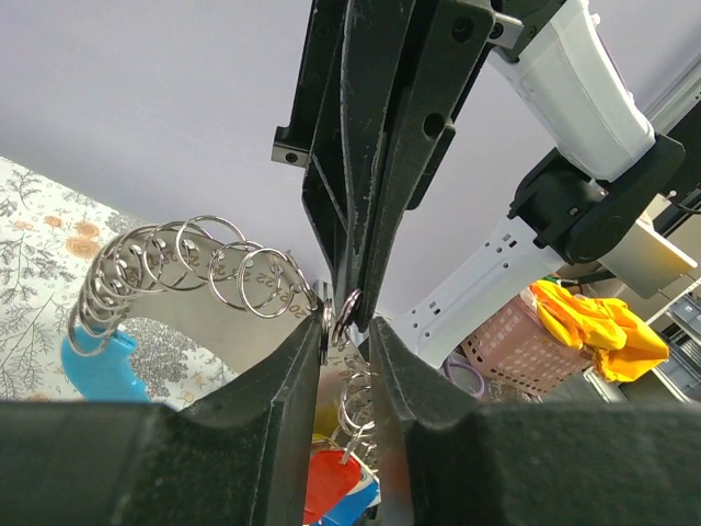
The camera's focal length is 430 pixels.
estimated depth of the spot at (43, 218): 541 millimetres
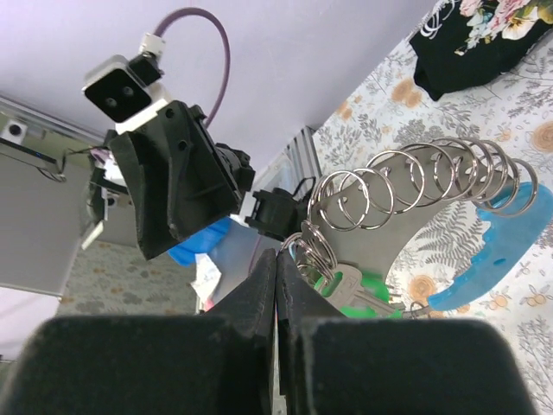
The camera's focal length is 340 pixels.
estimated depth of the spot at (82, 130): 799 millimetres
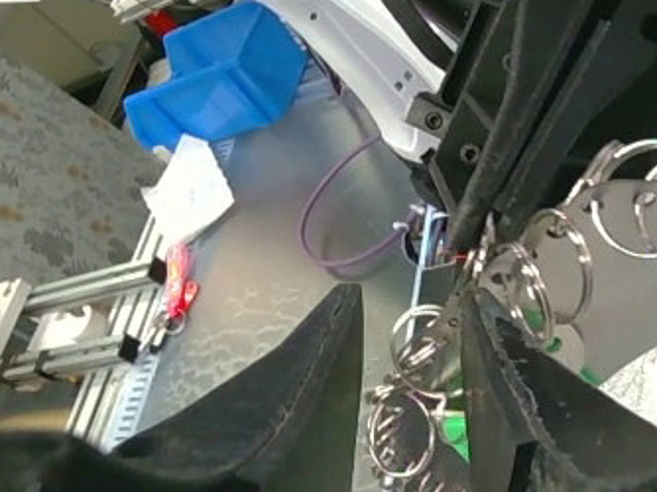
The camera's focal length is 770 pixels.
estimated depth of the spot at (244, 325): 862 millimetres
